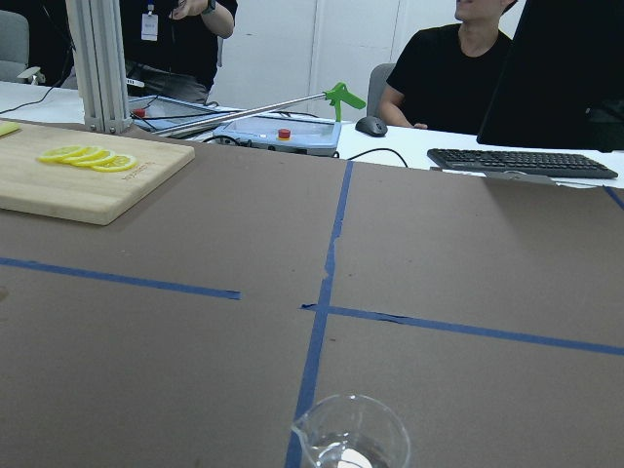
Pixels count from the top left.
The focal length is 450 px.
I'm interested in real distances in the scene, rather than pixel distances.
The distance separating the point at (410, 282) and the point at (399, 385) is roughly 5.3 inches.
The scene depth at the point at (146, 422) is 10.6 inches.
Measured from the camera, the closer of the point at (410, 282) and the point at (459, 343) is the point at (459, 343).
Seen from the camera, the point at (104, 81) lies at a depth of 27.2 inches.
